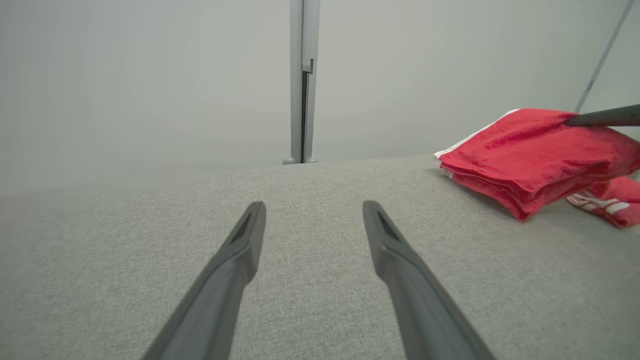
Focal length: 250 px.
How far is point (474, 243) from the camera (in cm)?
25.0
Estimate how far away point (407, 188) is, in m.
0.344
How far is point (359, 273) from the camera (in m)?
0.210
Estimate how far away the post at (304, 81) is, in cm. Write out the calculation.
Real size ≈ 6.6 cm
Edge pixels: (290, 81), (315, 82)
Size in the image = √((315 - 290)² + (82 - 81)²) = 25 px
Depth = focal length × real size / size in the image = 250 × 6.6 / 25 = 66.0 cm
